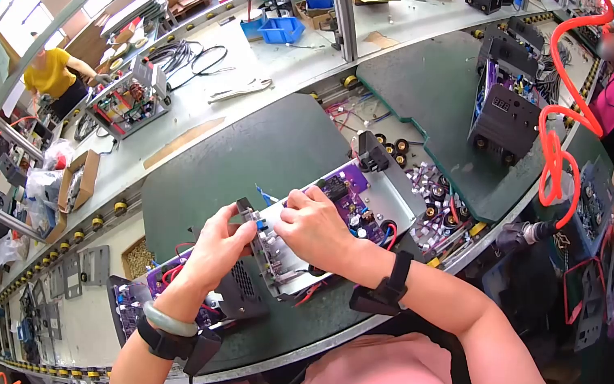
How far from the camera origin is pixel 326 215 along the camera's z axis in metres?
0.309

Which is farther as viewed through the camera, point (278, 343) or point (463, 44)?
point (463, 44)

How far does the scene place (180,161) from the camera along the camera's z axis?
0.662m

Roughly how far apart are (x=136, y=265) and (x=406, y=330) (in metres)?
0.749

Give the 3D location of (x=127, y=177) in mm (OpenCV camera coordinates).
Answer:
(-612, -44, 692)

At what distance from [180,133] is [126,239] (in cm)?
43.4

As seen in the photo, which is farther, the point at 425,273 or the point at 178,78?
the point at 178,78

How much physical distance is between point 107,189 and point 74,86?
1.496 metres

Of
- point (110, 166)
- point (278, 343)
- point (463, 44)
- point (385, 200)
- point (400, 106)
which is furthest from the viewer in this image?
point (110, 166)

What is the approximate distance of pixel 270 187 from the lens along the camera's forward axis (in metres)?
0.580

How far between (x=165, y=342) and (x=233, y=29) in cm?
140.8

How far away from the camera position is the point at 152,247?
55.9cm

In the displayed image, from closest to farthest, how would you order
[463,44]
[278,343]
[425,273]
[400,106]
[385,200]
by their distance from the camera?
1. [425,273]
2. [385,200]
3. [278,343]
4. [400,106]
5. [463,44]

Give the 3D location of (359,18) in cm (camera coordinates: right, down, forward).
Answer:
(24.1, -71.8, 84.2)

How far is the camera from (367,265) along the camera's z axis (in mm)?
290

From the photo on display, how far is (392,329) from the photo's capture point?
0.429 metres

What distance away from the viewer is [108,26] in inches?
54.62

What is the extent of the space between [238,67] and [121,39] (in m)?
1.461

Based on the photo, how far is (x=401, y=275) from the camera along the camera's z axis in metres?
0.271

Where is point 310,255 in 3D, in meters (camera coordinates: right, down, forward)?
(0.005, 0.078, 0.302)

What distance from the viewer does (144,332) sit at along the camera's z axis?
205 millimetres

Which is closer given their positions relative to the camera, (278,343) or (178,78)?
(278,343)

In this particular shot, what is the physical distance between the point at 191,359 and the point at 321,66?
0.795 m
